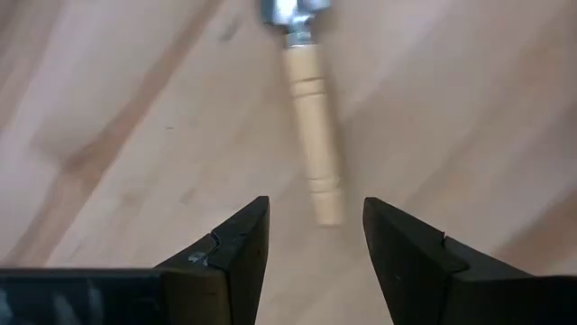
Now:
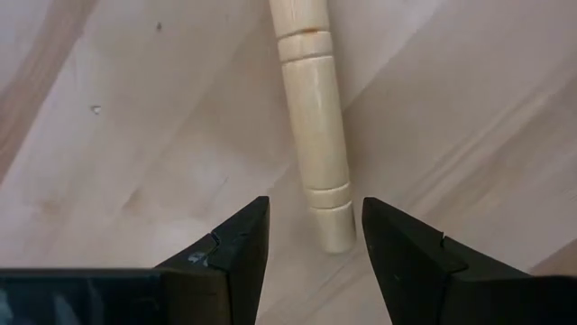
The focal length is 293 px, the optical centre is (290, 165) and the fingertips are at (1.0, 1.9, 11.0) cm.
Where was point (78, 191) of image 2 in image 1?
[151, 188]
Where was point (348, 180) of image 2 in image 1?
[338, 174]
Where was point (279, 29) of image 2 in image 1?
[290, 78]
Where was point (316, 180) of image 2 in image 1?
[313, 173]
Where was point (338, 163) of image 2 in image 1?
[331, 161]
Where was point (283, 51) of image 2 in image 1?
[293, 91]
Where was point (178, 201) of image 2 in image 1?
[220, 195]
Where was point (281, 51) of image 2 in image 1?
[292, 91]
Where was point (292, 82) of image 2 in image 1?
[299, 110]
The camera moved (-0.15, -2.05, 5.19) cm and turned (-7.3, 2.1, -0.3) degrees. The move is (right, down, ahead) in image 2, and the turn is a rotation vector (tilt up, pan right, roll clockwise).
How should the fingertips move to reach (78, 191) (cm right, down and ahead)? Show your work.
In image 1: (151, 188)
Lens distortion: small
Without the rotation = (151, 188) rotated by (7.3, -2.1, 0.3) degrees = (138, 150)
Parallax in x = 138 - 78 = 60 px
Pixels from centre = 138 - 290 = -152 px
Depth = (focal length · move right - pixels from centre · move ahead) / parallax = (293 · (-0.15) - (-152) · 5.19) / 60 = (-43.95 - (-788.88)) / 60 = 744.93 / 60 = 12.4 cm
Right of the camera = (x - centre x) · depth / focal length = (78 - 290) · 12.4 / 293 = -9.0 cm
Down from the camera = (y - centre y) · depth / focal length = (191 - 165) · 12.4 / 293 = 1.1 cm
From the fingertips = (right, down, depth) - fingertips = (-9.0, 1.1, 12.4) - (1.0, 1.9, 11.0) = (-10.0, -0.8, 1.4) cm
Between the fingers? no
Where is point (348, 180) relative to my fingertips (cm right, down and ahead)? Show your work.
In image 1: (338, 174)
Lens distortion: small
Without the rotation = (338, 174) rotated by (7.3, -2.1, 0.3) degrees = (327, 137)
Parallax in y = 137 - 180 = -43 px
Pixels from centre = 137 - 165 = -28 px
Depth = (focal length · move down - pixels from centre · move ahead) / parallax = (293 · (-2.05) - (-28) · 5.19) / (-43) = (-600.65 - (-145.32)) / (-43) = -455.33 / (-43) = 10.6 cm
Right of the camera = (x - centre x) · depth / focal length = (348 - 290) · 10.6 / 293 = 2.1 cm
Down from the camera = (y - centre y) · depth / focal length = (180 - 165) · 10.6 / 293 = 0.5 cm
From the fingertips = (right, down, depth) - fingertips = (2.1, 0.5, 10.6) - (1.0, 1.9, 11.0) = (1.1, -1.4, -0.4) cm
Between the fingers? maybe
